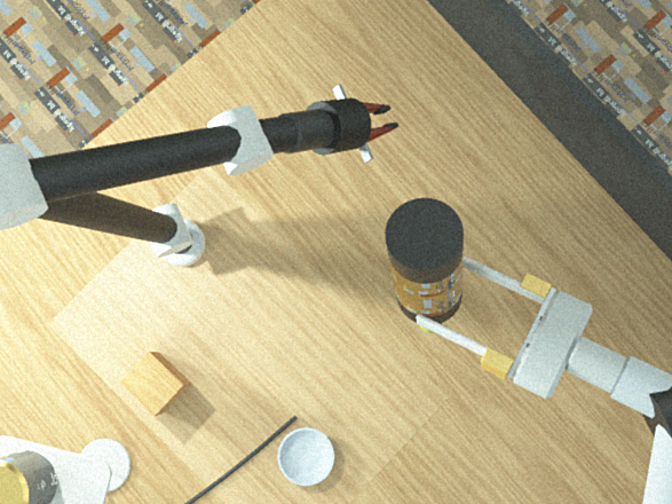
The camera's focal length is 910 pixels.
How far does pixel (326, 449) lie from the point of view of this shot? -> 4.4 ft
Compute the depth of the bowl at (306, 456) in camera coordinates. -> 4.4 ft
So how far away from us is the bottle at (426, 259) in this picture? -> 2.9 ft
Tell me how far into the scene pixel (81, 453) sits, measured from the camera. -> 4.4 ft
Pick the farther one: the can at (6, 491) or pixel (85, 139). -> pixel (85, 139)
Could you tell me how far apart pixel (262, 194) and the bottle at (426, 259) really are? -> 1.9 ft
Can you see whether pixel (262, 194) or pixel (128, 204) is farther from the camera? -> pixel (262, 194)
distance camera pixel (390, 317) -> 4.5 ft
